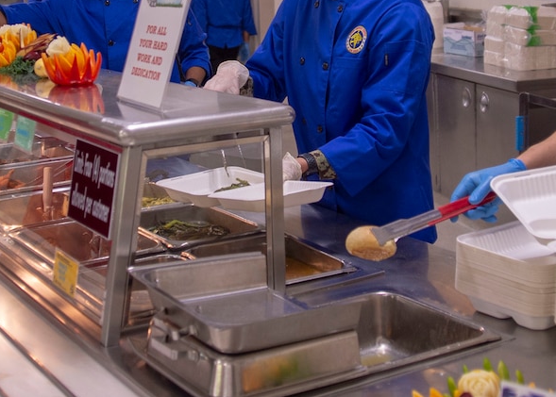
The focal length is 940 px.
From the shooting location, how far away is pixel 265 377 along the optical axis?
1548 millimetres

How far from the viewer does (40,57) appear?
2627 millimetres

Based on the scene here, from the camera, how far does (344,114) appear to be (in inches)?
106

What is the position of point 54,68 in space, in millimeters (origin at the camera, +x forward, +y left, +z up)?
(2409, 587, 340)

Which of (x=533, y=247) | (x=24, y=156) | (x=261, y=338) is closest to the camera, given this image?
(x=261, y=338)

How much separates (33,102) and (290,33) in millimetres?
970

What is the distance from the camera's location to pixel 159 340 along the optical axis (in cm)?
167

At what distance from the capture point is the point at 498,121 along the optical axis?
18.4ft

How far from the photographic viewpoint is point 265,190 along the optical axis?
196 cm

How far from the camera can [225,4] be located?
8025 mm

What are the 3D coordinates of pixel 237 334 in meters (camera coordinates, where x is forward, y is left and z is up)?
(1.50, 0.07, -0.21)

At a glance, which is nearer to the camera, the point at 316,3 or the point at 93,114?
the point at 93,114

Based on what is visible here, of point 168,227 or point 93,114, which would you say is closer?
point 93,114

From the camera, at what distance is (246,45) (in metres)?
8.49

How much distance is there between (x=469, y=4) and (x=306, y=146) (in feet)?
15.2

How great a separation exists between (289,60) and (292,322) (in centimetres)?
148

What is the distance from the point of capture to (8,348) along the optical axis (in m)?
1.86

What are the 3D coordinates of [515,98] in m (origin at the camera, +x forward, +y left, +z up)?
(5.38, -1.32, 0.57)

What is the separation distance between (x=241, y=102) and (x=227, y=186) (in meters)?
0.28

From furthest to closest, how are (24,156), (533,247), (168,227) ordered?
(24,156), (168,227), (533,247)

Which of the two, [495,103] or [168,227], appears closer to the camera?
[168,227]

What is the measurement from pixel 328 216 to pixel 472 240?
81 cm

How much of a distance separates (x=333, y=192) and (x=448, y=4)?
5.01 metres
